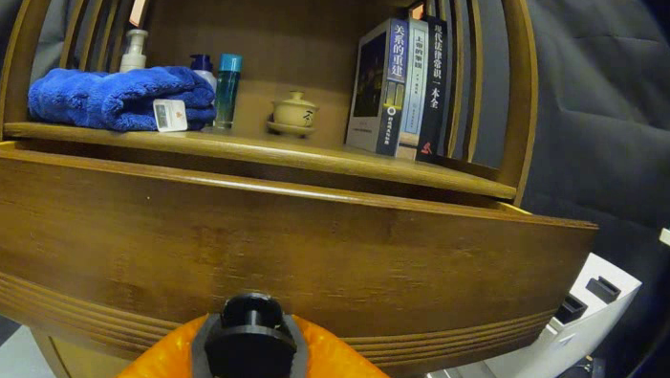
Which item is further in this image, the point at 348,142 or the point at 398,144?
the point at 348,142

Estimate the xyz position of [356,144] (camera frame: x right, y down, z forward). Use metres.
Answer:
(0.041, -0.088, 0.549)

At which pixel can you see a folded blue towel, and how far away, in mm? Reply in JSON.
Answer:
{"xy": [119, 98], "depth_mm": 191}

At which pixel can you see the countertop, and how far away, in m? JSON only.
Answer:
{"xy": [263, 148], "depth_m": 0.245}

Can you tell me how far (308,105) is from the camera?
0.51 m

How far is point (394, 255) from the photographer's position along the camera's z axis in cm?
14.9

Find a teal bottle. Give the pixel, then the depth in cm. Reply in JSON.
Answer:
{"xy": [226, 88], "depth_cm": 47.8}

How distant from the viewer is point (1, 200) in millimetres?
95

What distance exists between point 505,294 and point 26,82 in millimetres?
473

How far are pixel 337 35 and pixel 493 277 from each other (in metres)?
0.59

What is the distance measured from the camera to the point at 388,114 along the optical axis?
45.4 centimetres

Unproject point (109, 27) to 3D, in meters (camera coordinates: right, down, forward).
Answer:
(-0.324, -0.299, 0.328)

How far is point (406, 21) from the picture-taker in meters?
0.42

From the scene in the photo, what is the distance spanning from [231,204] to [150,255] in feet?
0.16

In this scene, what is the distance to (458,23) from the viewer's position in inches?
16.30

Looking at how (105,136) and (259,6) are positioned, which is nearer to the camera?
(105,136)

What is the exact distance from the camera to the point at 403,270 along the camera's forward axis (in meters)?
0.15

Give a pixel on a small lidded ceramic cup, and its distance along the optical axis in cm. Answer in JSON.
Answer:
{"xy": [293, 113], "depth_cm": 50.7}

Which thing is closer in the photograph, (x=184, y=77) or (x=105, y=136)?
(x=105, y=136)

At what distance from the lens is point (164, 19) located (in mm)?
481

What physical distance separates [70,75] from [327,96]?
473 millimetres

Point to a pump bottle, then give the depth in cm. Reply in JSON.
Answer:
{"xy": [134, 50], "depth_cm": 40.3}
